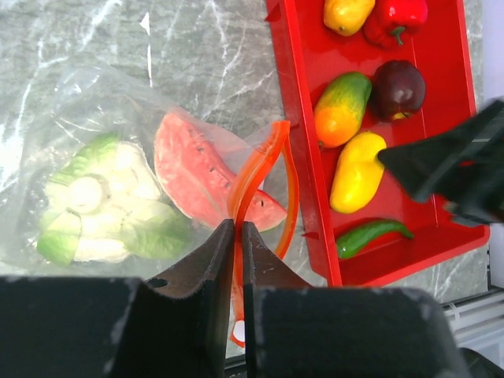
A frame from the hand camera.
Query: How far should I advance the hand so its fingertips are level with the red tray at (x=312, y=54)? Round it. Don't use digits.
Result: Thirty-four centimetres
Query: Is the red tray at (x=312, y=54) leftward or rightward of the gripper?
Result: Right
